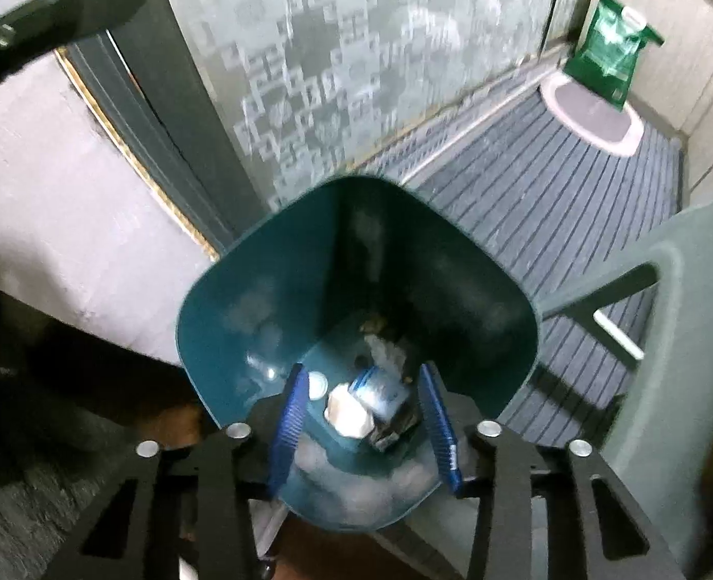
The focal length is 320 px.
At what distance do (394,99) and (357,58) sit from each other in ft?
0.373

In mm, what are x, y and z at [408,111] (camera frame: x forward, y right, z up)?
(432, 80, 278)

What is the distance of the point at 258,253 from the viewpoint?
0.832 feet

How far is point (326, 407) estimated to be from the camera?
442mm

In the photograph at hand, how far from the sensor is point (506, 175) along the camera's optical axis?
0.592 m

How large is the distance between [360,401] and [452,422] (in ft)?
1.195

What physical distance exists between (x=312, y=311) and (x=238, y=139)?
0.755 ft

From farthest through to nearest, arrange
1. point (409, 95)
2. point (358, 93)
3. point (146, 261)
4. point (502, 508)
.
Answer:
point (409, 95) > point (358, 93) > point (146, 261) > point (502, 508)

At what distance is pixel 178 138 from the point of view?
207 mm

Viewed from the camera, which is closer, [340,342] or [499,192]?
[340,342]

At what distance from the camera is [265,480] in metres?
0.062

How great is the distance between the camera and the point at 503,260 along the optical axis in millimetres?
520

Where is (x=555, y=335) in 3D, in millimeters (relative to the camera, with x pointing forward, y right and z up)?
(465, 343, -79)

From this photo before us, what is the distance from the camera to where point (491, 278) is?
0.228m

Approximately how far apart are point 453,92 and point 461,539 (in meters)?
0.625

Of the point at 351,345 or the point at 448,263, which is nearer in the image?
the point at 448,263

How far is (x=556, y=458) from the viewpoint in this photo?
0.210ft

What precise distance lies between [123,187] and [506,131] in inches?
30.87

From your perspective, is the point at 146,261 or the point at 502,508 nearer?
the point at 502,508

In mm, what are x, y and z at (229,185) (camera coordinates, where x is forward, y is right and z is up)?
(290, -129, 105)

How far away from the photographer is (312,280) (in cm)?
34.9

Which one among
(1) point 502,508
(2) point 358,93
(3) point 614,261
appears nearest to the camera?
(1) point 502,508

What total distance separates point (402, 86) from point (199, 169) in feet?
0.987
